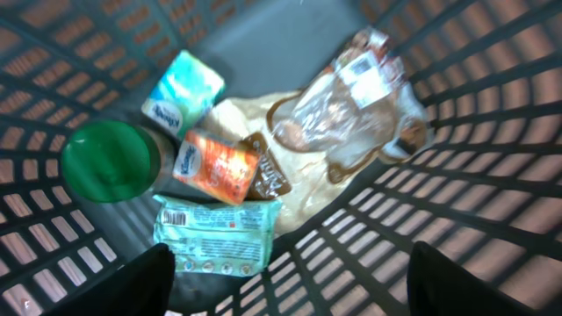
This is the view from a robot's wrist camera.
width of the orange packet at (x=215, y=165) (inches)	2.1
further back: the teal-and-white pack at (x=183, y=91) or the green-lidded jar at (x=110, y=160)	teal-and-white pack
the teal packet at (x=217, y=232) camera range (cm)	28.5
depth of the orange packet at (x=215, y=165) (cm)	27.4
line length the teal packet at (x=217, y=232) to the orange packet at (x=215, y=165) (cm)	6.8
